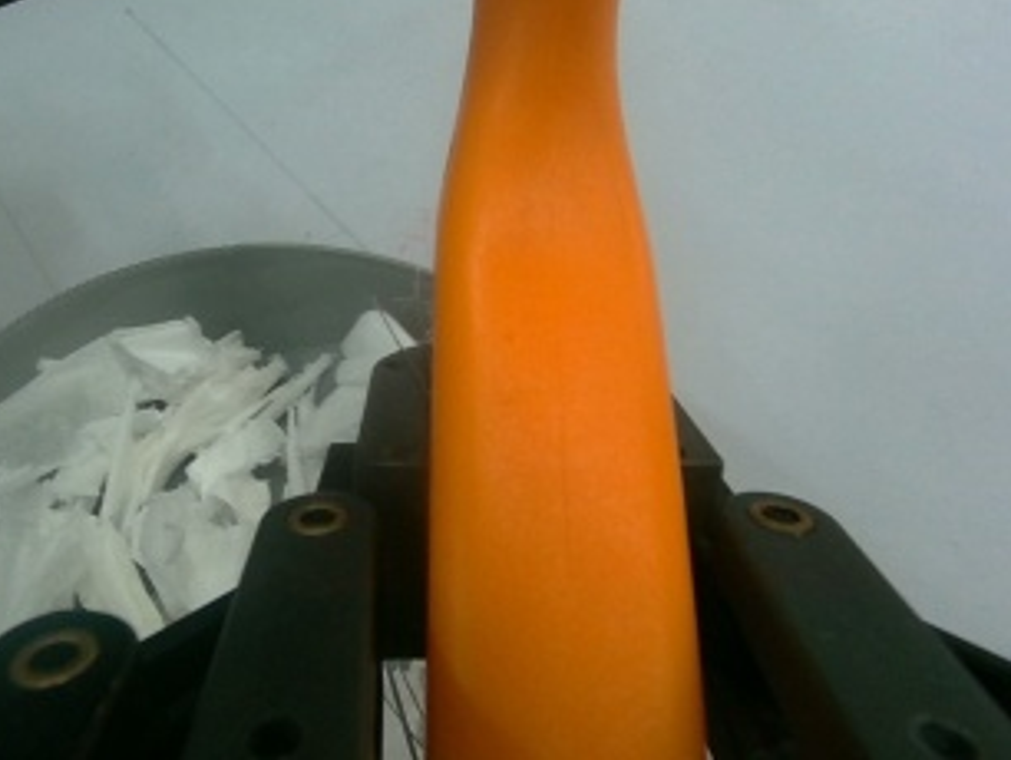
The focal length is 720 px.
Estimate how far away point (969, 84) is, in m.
0.26
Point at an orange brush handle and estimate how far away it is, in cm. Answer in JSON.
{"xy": [563, 616], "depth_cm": 6.6}
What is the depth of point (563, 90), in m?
0.09
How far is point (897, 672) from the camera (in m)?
0.05
